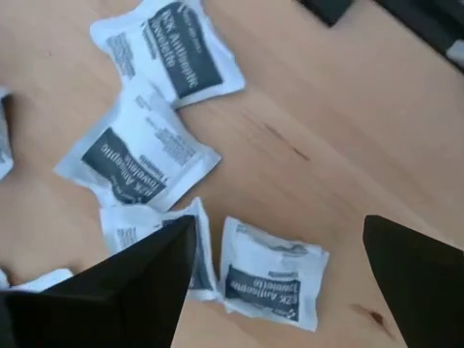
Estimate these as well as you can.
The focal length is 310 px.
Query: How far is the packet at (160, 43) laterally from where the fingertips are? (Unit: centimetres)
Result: left by 5.0
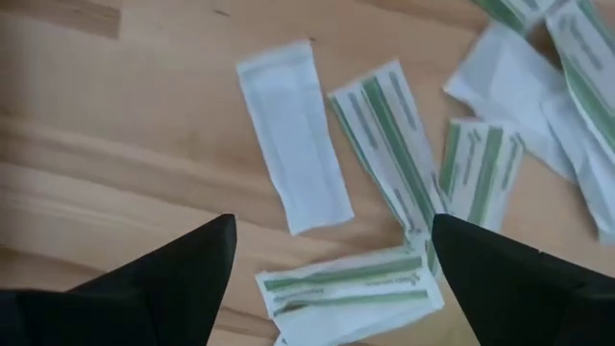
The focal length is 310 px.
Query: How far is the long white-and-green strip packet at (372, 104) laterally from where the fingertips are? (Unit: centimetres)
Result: right by 1.8
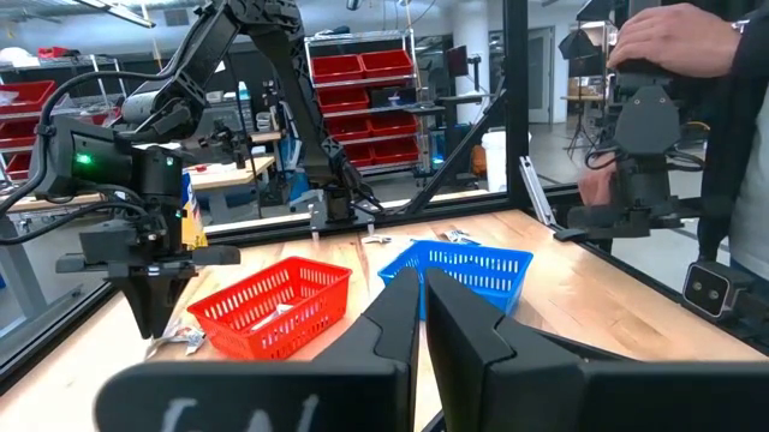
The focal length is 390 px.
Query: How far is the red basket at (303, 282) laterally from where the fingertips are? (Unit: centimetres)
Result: left by 12.2
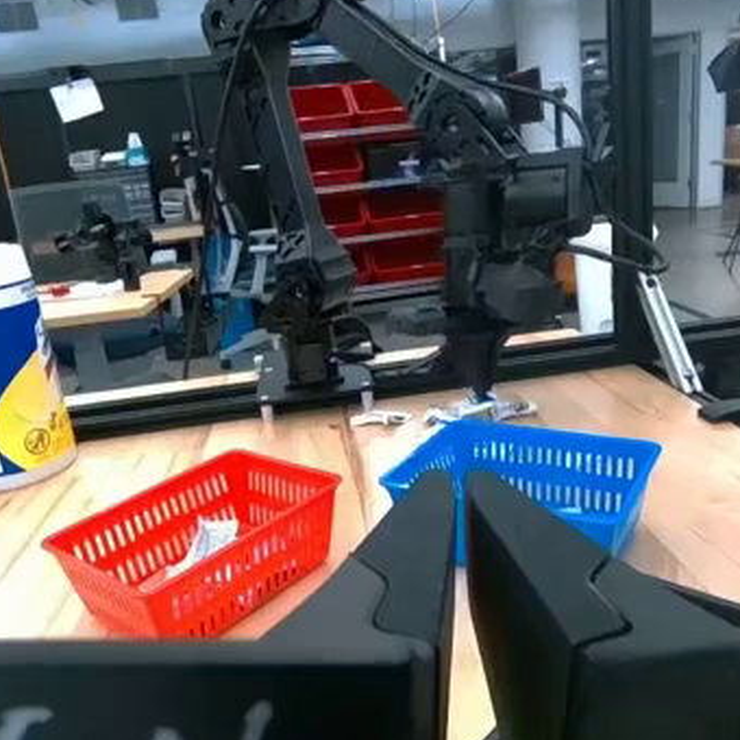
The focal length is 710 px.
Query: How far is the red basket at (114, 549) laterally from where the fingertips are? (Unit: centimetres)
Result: left by 19.1
